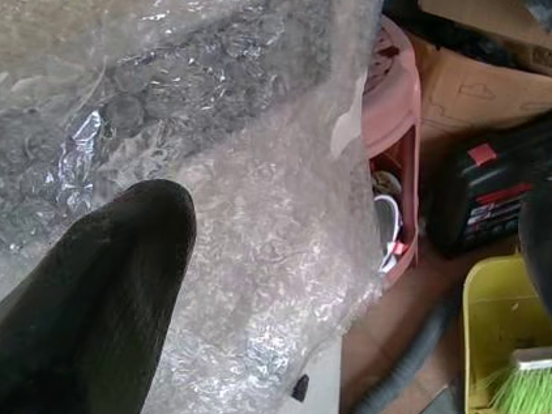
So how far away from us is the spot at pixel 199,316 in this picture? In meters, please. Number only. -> 0.249
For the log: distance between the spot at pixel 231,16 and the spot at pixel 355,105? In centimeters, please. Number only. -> 9.2
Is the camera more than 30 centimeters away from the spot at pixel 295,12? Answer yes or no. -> no
